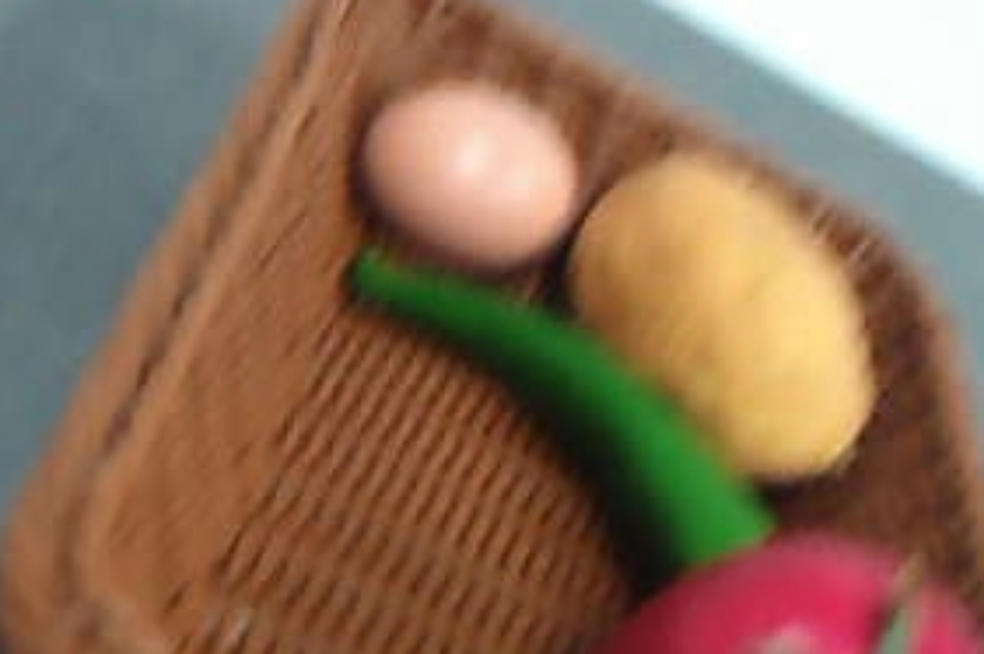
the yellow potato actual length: 9cm
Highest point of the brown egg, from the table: 5cm
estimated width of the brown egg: 6cm
